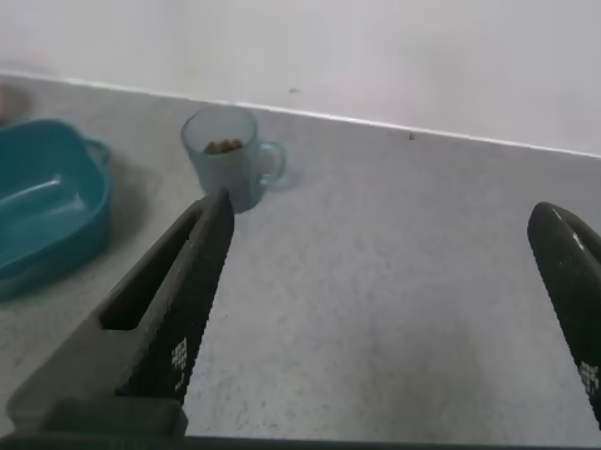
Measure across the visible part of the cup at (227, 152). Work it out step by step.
Physical span ≈ 12.3 cm
Edge pixels: (193, 115), (263, 191)
Span in pixels = √((263 − 193)² + (191 − 115)²) = 103 px
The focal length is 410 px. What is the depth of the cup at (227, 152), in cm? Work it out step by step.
Depth = focal length × physical span / span in pixels = 410 × 12.3 / 103 = 49.0 cm
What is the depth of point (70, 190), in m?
0.53
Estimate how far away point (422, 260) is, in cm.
49.6
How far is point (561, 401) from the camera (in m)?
0.40
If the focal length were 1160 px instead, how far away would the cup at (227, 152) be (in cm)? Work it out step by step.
Depth = focal length × physical span / span in pixels = 1160 × 12.3 / 103 = 138.5 cm
